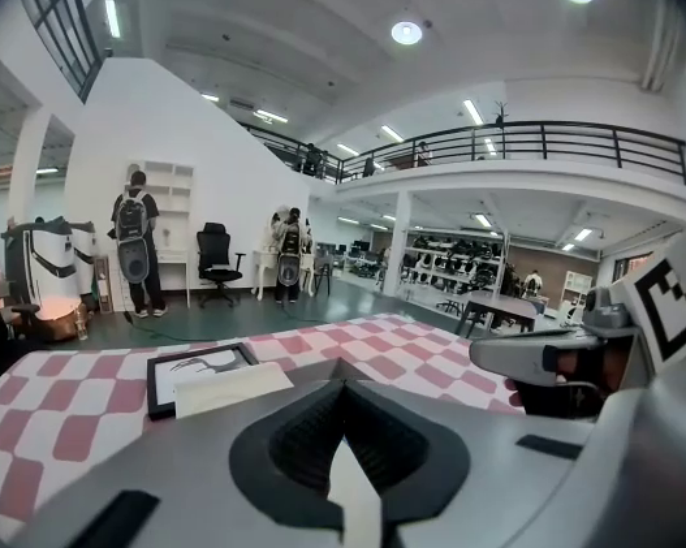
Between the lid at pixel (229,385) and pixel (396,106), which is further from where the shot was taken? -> Pixel (396,106)
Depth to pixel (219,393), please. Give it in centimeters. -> About 18.4 centimeters
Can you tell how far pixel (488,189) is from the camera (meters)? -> About 2.645 meters
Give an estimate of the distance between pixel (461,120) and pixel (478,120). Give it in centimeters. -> About 42.8 centimeters
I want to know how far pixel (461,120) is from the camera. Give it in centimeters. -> About 371.0 centimeters
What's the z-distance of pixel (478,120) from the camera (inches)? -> About 134.4 inches
